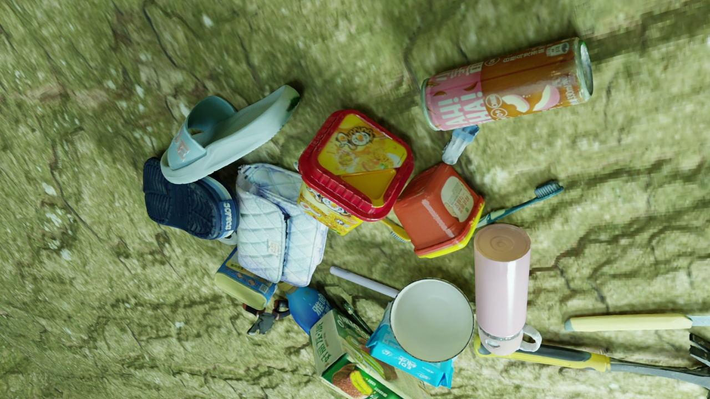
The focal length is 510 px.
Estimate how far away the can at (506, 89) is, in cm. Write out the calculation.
Edge pixels: (421, 108), (591, 67)
True size across the view ≈ 16.3 cm
Apparent size = sqrt((591 - 421)^2 + (108 - 67)^2) = 175 px
Distance = focal length * true size / apparent size = 510 * 16.3 / 175 = 47.5 cm
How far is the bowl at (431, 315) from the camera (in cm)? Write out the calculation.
Edge pixels: (390, 320), (474, 320)
True size across the view ≈ 12.0 cm
Apparent size = 474 - 390 = 84 px
Distance = focal length * true size / apparent size = 510 * 12.0 / 84 = 72.9 cm
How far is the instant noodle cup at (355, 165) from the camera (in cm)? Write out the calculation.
Edge pixels: (384, 127), (321, 222)
True size across the view ≈ 13.6 cm
Apparent size = sqrt((384 - 321)^2 + (222 - 127)^2) = 114 px
Distance = focal length * true size / apparent size = 510 * 13.6 / 114 = 60.8 cm
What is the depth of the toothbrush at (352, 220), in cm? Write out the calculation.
Edge pixels: (301, 183), (409, 241)
True size across the view ≈ 16.6 cm
Apparent size = sqrt((409 - 301)^2 + (241 - 183)^2) = 123 px
Distance = focal length * true size / apparent size = 510 * 16.6 / 123 = 68.8 cm
